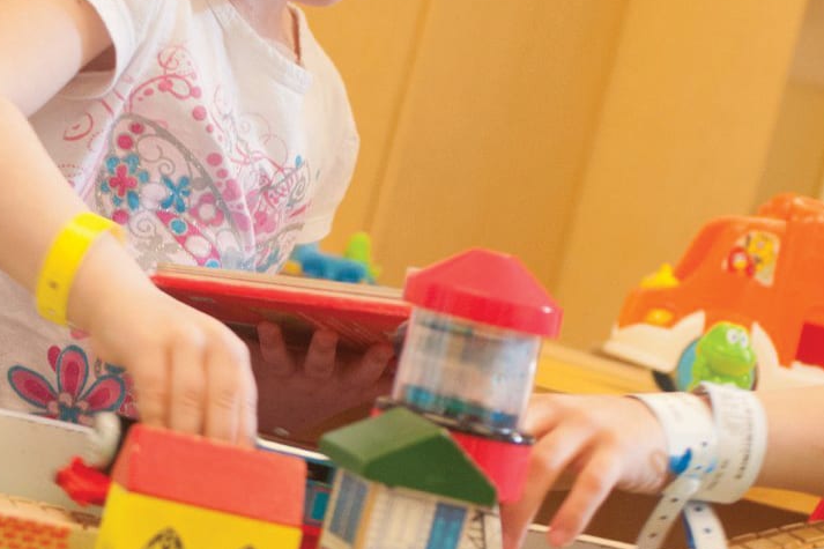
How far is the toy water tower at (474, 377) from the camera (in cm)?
72.9
